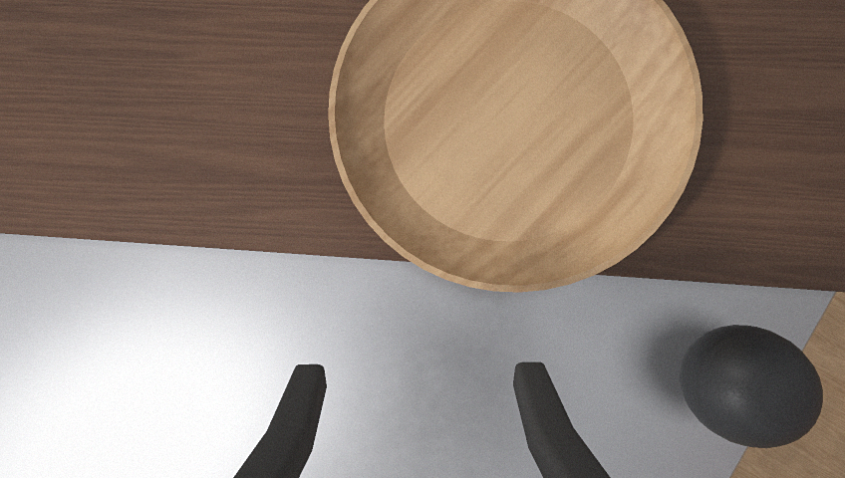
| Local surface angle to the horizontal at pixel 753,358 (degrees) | 39 |
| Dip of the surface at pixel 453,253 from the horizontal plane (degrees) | 35 |
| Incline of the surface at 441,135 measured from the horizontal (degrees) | 0 |
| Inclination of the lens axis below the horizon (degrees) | 84 |
